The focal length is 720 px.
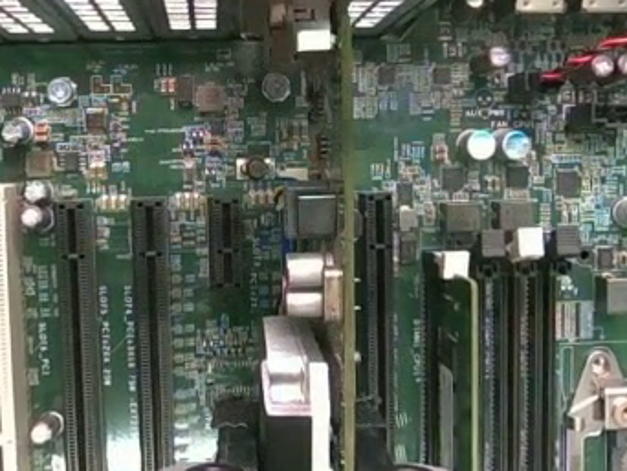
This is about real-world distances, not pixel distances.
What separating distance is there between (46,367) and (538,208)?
145mm

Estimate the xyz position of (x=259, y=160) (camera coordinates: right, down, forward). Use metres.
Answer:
(-0.015, -0.021, 0.198)

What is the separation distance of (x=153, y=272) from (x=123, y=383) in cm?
3.3

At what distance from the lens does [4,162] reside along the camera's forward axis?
0.189m

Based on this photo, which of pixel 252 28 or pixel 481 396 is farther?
pixel 481 396

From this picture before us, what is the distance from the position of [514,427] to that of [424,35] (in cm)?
11.5

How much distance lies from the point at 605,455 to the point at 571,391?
22 mm

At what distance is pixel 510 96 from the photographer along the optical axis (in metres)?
0.207

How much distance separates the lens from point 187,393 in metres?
0.202

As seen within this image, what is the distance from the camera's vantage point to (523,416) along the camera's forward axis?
0.704ft

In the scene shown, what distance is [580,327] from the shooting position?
0.217 m

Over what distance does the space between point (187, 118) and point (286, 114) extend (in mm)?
27

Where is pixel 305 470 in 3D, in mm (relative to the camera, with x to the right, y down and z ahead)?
(-2, 39, 122)

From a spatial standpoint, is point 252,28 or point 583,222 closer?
point 252,28

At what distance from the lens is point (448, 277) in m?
0.191

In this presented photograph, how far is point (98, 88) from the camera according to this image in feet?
0.626

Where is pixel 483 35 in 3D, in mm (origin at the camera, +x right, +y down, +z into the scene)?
(47, -56, 204)

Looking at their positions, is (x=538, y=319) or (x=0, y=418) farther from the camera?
(x=538, y=319)

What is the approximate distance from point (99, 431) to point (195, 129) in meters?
0.088

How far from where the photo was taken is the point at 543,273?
0.682 feet

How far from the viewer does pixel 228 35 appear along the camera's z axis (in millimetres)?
191
